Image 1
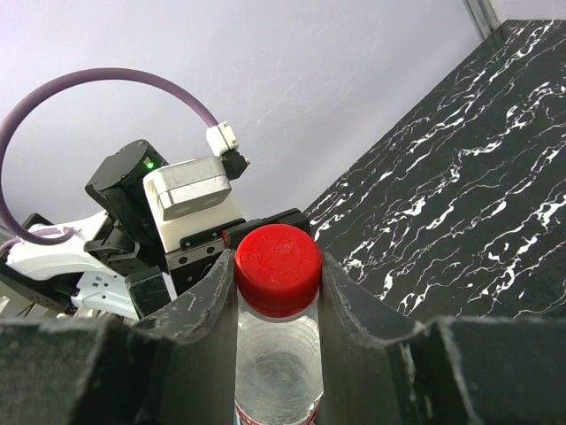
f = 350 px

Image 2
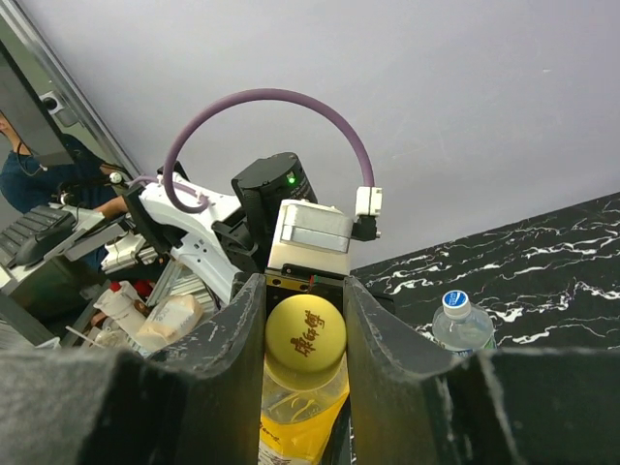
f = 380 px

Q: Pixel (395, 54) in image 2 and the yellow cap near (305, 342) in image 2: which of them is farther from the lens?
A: pixel (395, 54) in image 2
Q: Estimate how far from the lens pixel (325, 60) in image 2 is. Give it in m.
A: 0.691
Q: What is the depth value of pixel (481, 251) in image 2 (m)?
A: 0.771
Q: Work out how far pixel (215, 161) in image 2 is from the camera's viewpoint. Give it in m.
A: 0.814
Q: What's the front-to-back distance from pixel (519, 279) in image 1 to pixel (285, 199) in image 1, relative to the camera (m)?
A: 0.432
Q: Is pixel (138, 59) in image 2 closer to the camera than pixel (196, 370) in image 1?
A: Nope
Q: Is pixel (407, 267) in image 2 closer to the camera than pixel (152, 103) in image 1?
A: Nope
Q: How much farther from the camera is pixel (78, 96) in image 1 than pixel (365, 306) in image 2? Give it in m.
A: 0.535
